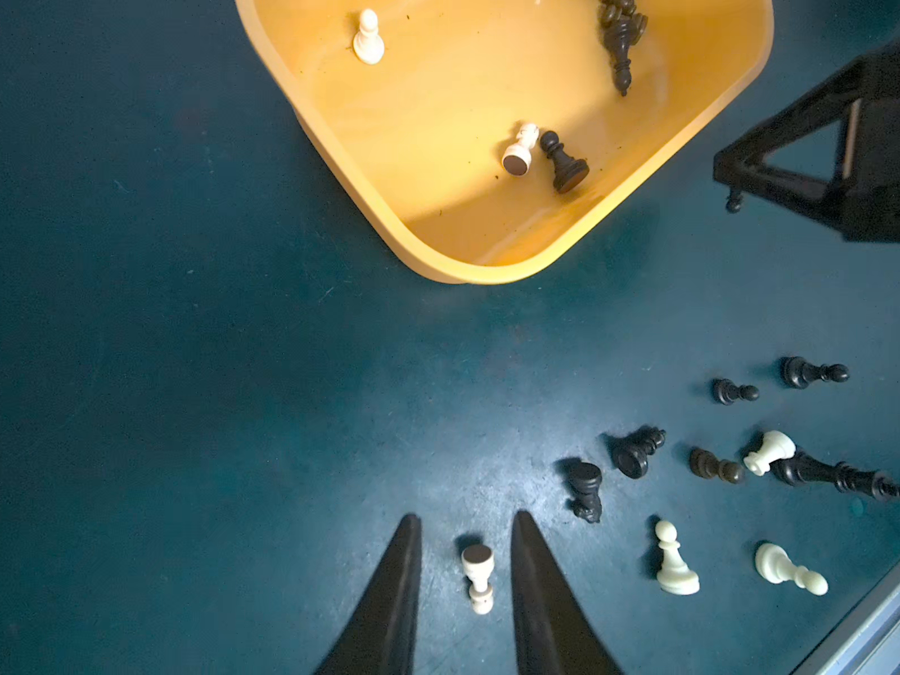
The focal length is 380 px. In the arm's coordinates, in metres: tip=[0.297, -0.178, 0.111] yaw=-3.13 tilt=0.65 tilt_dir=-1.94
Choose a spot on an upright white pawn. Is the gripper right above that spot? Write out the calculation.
Upright white pawn: pixel (367, 37)
Where the gripper would land: (411, 461)
Error right in the picture ≈ -0.029 m
Error up in the picture ≈ 0.200 m
Picture right, in the arm's axes = (cos(yaw), sin(yaw)) = (cos(-3.13), sin(-3.13)) = (-1.000, -0.012)
Picture up, in the arm's axes = (-sin(yaw), cos(yaw)) = (0.012, -1.000)
Move = error right · picture right + error up · picture up = -0.029 · (-1.000, -0.012) + 0.200 · (0.012, -1.000) = (0.031, -0.200) m
New position = tip + move = (0.297, -0.178) + (0.031, -0.200) = (0.328, -0.378) m
Distance to move = √(0.031² + (-0.200)²) = 0.202 m
Lined up (within 0.02 m)? 0.202 ≥ 0.02, so no
